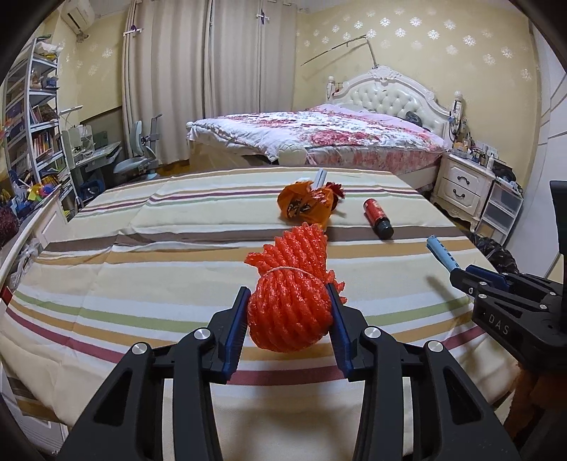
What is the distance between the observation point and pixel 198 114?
7.560ft

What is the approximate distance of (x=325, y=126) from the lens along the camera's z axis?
109.9 centimetres

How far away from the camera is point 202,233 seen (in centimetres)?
26.6

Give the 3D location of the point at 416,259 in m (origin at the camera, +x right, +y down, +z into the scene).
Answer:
(0.155, 0.025, 0.227)

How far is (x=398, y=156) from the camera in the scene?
1056 mm

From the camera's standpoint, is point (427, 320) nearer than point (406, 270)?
Yes

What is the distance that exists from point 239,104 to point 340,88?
141.5 cm

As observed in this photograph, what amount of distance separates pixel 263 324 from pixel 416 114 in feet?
8.26

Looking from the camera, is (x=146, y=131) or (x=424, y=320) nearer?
(x=424, y=320)

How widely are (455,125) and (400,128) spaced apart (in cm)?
67.9

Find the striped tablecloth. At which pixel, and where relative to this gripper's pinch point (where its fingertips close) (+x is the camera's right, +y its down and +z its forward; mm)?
[142,270], offset (-163, 1, 75)

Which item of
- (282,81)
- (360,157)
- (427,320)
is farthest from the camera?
(282,81)

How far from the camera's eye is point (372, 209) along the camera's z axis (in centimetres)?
28.5

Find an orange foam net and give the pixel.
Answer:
(289, 301)

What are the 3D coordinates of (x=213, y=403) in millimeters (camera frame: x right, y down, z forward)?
(-49, 110, 108)

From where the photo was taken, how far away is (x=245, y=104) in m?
2.58

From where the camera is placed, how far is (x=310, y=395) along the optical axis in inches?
4.58

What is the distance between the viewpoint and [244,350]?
0.14 m

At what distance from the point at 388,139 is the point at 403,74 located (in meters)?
1.65

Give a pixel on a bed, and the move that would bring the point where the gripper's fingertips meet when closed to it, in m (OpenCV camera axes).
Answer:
(319,138), offset (0.128, -0.421, 0.646)
